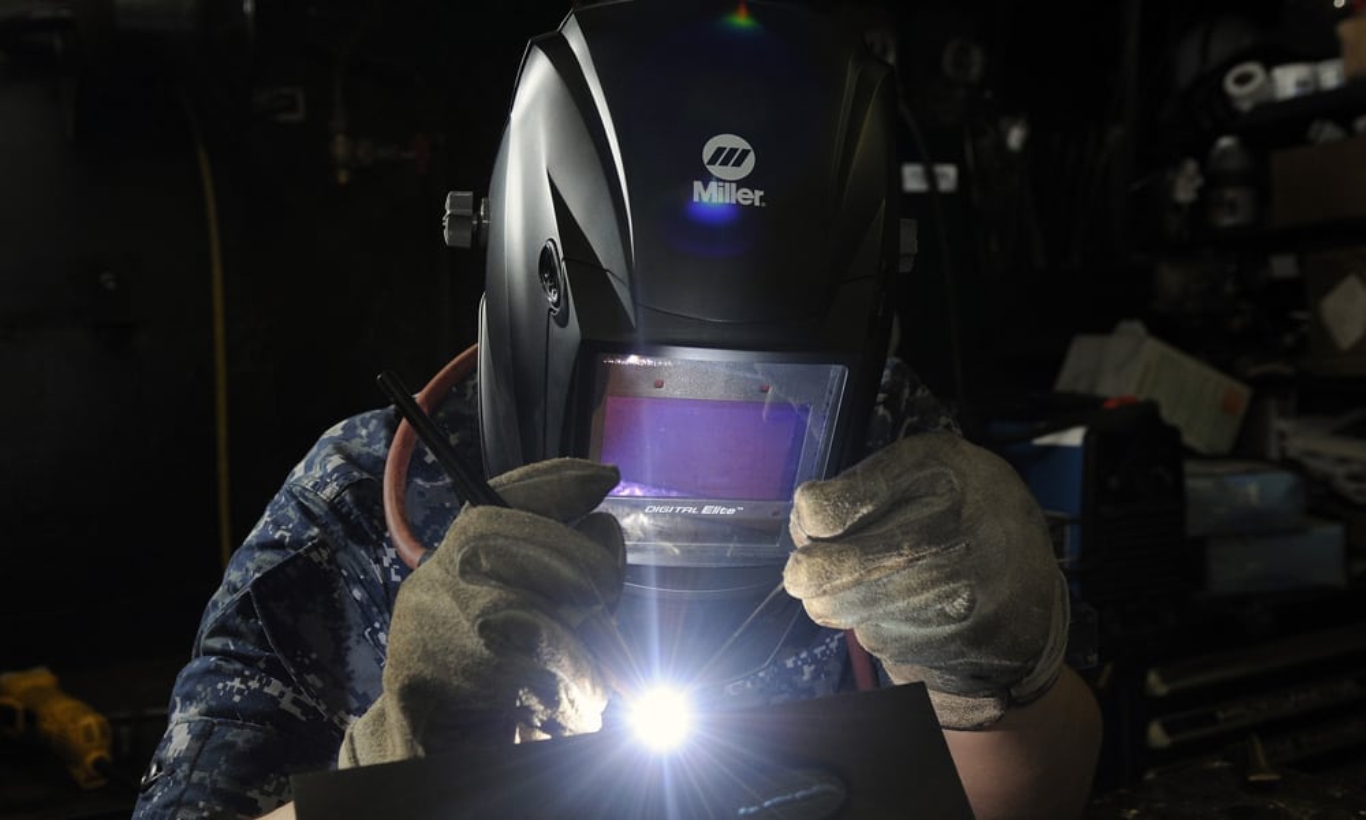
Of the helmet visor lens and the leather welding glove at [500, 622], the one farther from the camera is the helmet visor lens.
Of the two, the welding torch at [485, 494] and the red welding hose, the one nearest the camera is the welding torch.
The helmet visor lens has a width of 125 mm.
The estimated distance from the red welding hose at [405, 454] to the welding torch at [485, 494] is 116 mm.
